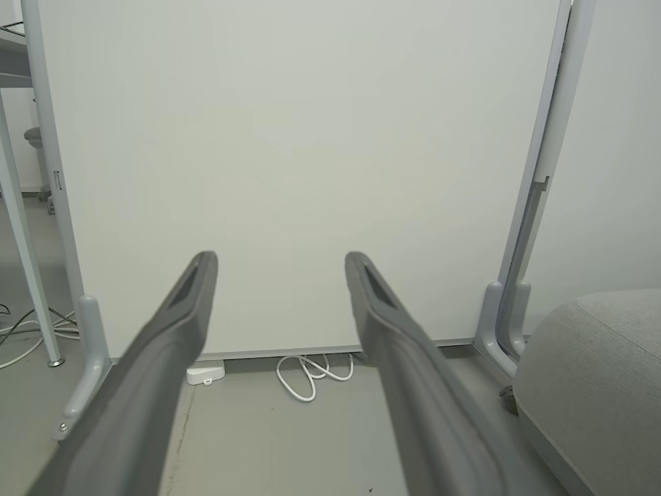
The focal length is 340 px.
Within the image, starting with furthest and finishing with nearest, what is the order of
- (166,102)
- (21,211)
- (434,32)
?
(21,211) → (434,32) → (166,102)

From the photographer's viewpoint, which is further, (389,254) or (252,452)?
(389,254)

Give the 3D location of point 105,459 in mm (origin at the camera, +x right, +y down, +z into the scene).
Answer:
(-35, 33, 49)

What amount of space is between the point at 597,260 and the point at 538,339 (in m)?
0.43

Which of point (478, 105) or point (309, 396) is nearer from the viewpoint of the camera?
point (478, 105)

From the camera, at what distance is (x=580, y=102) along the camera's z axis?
0.75 meters

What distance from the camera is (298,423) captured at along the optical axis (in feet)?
2.38

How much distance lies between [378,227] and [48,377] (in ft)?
2.90

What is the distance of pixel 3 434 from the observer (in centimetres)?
60.2

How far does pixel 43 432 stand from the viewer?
2.048 feet

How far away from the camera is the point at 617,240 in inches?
35.84

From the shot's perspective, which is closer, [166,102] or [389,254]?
[166,102]

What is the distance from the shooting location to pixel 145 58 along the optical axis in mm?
545

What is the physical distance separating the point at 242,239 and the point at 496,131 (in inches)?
22.80

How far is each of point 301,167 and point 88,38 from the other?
1.442 ft

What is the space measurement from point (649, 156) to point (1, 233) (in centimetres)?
274.4

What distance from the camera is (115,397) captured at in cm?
5.7

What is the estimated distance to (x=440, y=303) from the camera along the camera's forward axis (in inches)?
34.33

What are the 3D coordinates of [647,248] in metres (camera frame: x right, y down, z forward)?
(0.827, 0.000, 0.941)

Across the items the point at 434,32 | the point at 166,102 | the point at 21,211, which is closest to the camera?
the point at 166,102

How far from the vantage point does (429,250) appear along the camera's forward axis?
808mm

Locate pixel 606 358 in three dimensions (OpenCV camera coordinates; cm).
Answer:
(39.6, 15.9, 52.0)

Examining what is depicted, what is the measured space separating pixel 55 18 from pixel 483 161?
85.8 cm
